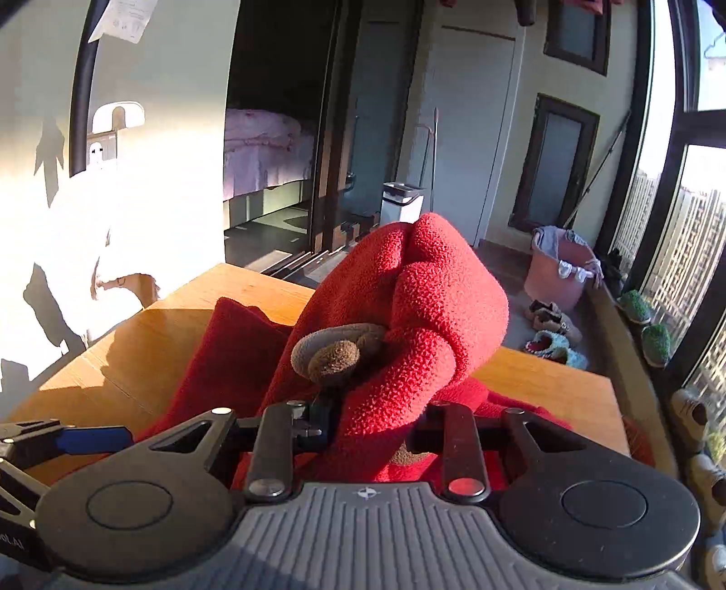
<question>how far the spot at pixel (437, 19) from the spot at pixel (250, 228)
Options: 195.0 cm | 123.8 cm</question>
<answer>195.0 cm</answer>
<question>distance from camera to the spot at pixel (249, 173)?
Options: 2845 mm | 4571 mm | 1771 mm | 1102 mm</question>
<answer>1771 mm</answer>
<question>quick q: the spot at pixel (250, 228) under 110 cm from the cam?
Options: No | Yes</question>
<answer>No</answer>
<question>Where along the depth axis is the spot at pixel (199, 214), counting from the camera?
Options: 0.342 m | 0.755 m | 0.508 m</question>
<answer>0.755 m</answer>
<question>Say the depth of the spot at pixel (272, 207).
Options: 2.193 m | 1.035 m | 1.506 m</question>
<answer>2.193 m</answer>
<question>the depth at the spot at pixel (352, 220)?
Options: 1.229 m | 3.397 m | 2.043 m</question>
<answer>2.043 m</answer>
